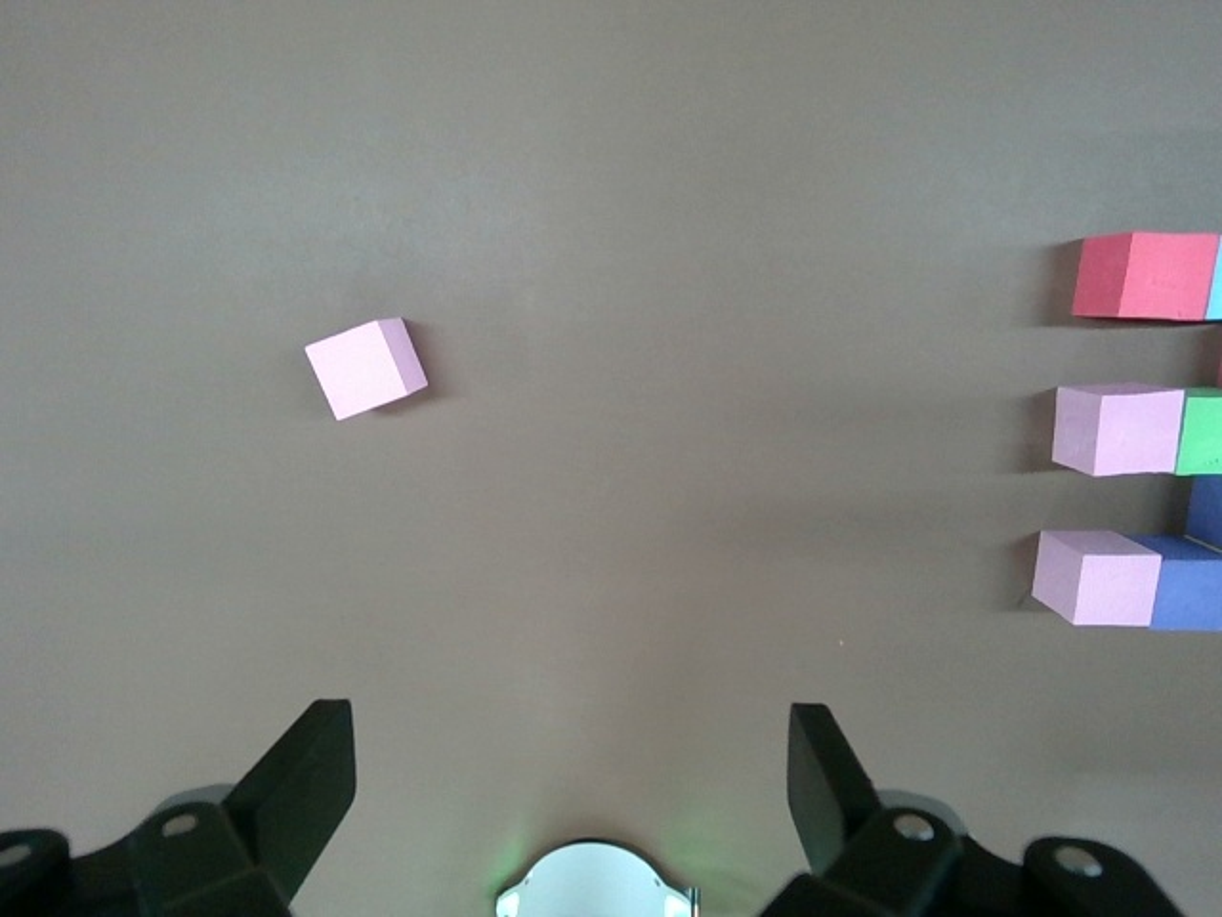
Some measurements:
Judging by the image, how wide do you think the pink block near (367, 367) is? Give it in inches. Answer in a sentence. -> The pink block near (367, 367) is approximately 3 inches in width.
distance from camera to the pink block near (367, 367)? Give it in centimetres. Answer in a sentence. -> The pink block near (367, 367) is at a depth of 56 centimetres.
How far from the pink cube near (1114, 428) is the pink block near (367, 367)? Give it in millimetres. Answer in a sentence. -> The Euclidean distance from the pink block near (367, 367) to the pink cube near (1114, 428) measures 562 millimetres.
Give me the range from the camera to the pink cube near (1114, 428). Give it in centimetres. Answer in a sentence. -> In camera coordinates, the pink cube near (1114, 428) has a depth of 55 centimetres.
